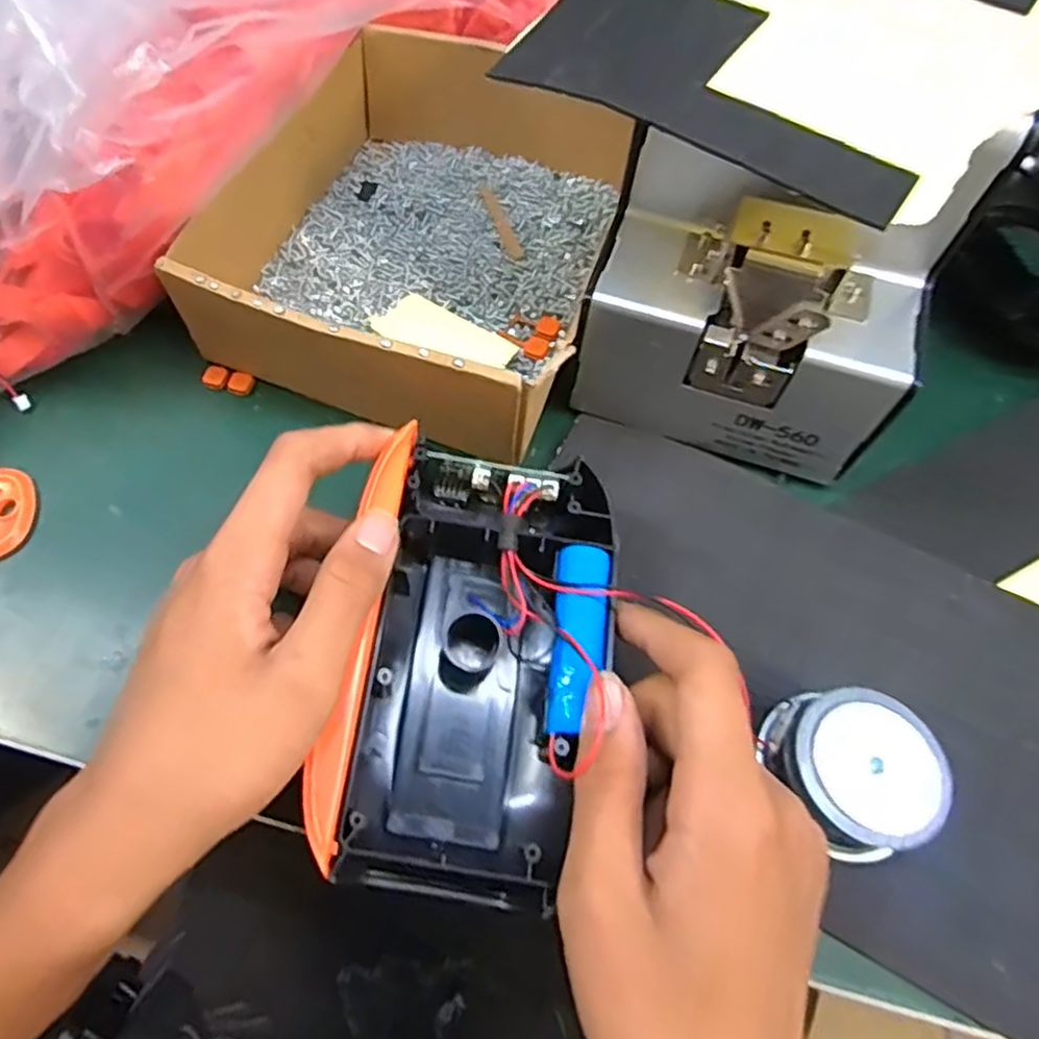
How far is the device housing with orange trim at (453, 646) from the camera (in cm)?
26.2
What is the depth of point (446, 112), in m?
0.341
